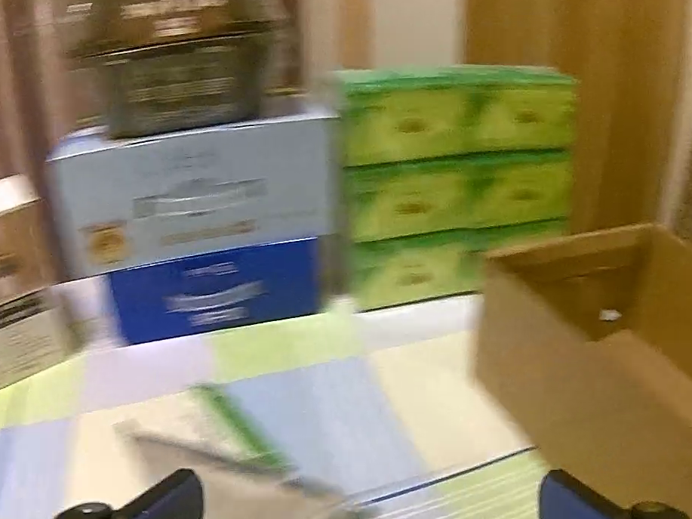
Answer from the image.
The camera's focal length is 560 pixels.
- Give me a length estimate for the tablet box at 266,282.
- approximately 221 millimetres
- In the actual world, the carton at 690,371 is how far from the tablet box at 266,282?
- approximately 454 millimetres
- Distance of the tablet box at 266,282 from the lens?
- approximately 584 millimetres
